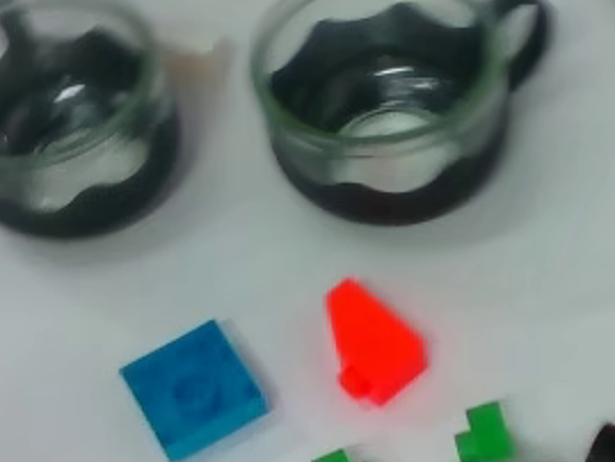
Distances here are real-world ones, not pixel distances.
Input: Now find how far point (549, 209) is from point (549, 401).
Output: 2.8 inches
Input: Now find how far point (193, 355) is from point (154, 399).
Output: 0.7 inches
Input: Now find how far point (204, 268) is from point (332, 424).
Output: 3.0 inches
